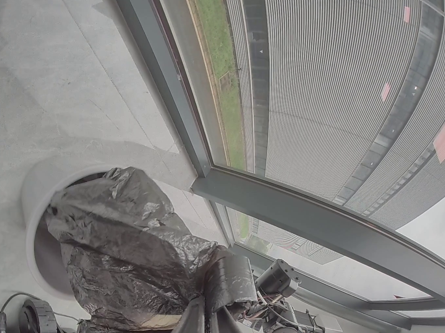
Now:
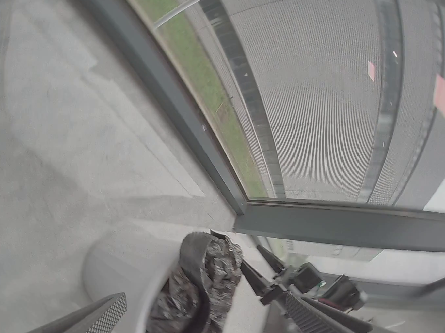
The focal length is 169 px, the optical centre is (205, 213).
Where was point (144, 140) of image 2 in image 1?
[112, 74]
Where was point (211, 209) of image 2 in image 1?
[170, 162]
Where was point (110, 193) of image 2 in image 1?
[63, 118]
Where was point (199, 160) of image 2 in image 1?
[168, 109]
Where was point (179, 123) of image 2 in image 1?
[153, 66]
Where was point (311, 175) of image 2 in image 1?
[278, 155]
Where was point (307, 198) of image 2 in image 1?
[271, 179]
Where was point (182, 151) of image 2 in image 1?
[151, 95]
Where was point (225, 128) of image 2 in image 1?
[202, 83]
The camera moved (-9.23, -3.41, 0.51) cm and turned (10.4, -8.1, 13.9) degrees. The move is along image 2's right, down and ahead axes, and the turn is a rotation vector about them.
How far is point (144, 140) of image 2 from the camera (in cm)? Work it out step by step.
Same point in image 1: (112, 74)
Lens distortion: too large to triangulate
Depth by eye ≈ 37.4 cm
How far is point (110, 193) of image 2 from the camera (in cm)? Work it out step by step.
Same point in image 1: (63, 118)
Lens distortion: too large to triangulate
Depth by eye ≈ 32.8 cm
